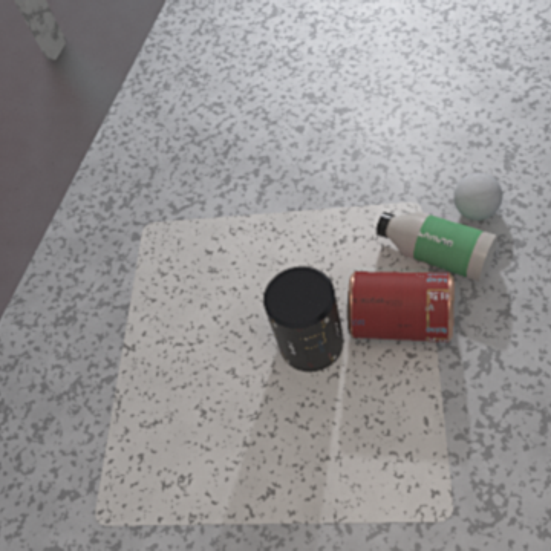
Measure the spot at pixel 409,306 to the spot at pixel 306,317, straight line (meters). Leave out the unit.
0.11
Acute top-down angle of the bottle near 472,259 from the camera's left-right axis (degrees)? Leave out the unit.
29
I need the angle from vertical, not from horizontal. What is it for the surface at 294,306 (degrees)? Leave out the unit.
90
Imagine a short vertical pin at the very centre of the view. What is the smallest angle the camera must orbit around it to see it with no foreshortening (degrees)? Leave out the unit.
56
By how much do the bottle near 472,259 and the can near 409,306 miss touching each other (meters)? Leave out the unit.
0.02
